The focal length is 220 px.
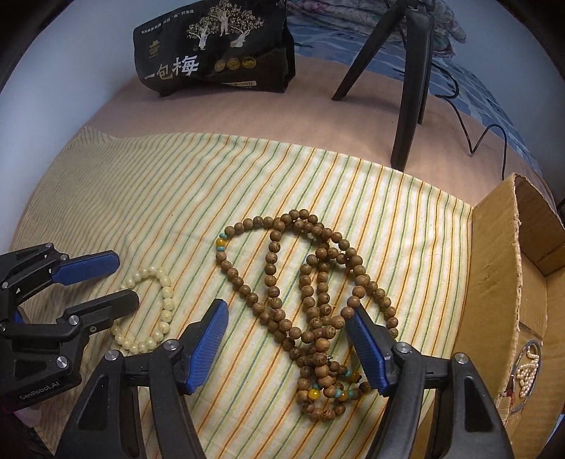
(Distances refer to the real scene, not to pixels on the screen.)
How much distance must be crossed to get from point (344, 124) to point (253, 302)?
18.5cm

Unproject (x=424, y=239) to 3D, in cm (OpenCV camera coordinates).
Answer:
(9.8, -0.4, 12.9)

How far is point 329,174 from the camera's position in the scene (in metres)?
0.152

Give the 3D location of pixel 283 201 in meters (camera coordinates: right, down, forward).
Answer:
(-0.001, -0.029, 0.144)

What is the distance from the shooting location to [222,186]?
0.151 metres

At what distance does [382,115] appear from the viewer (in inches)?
7.88

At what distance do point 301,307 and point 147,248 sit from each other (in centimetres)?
11.3

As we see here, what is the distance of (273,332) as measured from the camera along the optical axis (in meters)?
0.110

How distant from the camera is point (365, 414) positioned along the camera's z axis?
0.087 meters

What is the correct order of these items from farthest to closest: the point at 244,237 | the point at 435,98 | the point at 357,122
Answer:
the point at 435,98, the point at 357,122, the point at 244,237

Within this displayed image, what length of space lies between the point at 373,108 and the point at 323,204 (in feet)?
0.562

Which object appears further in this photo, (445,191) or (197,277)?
(445,191)

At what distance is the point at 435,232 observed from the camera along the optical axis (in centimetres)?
13.1

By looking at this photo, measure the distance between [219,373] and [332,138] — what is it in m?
0.199

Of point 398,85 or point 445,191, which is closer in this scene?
point 445,191

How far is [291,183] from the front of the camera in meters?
0.150

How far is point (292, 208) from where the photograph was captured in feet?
0.463

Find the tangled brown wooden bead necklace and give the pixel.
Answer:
(303, 282)
